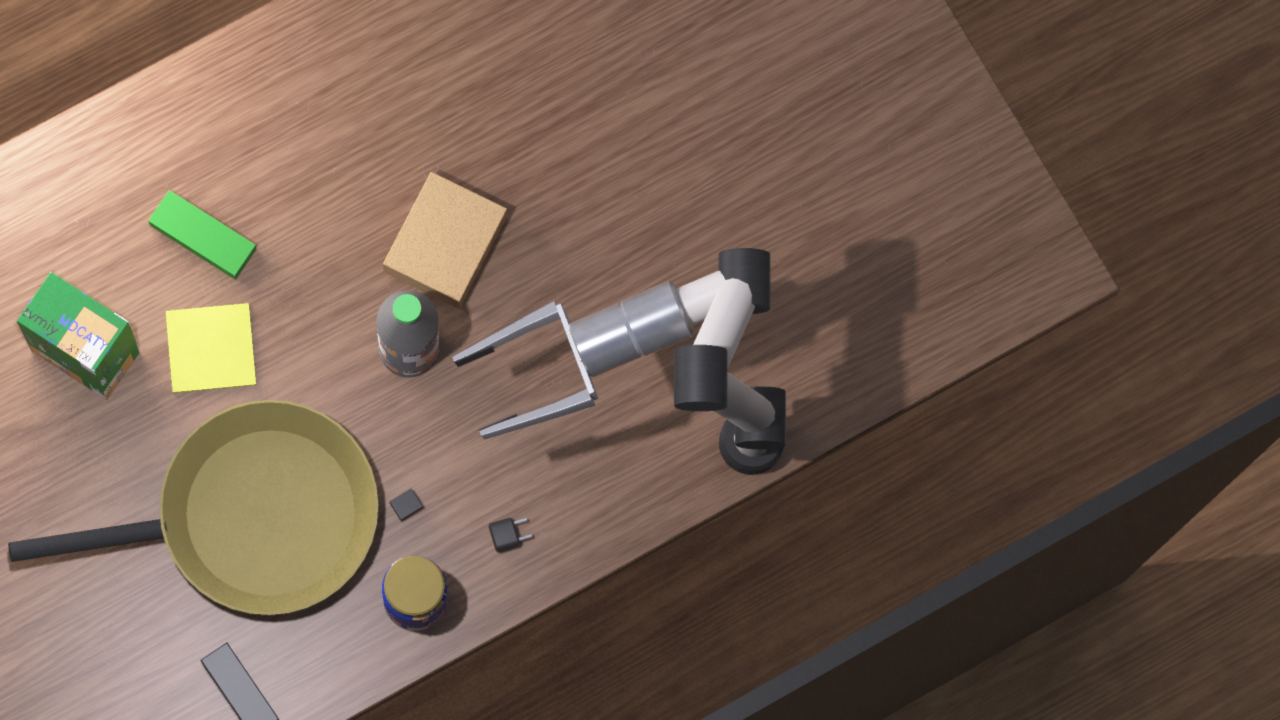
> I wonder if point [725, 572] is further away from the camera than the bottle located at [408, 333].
Yes
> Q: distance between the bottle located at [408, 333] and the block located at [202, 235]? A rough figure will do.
Roughly 0.3 m
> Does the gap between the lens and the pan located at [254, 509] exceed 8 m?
No
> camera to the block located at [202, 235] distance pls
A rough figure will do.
Roughly 4.6 m
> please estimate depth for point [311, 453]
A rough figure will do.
Roughly 4.5 m
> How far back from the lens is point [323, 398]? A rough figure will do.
Roughly 4.6 m
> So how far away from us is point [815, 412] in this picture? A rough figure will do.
Roughly 4.6 m
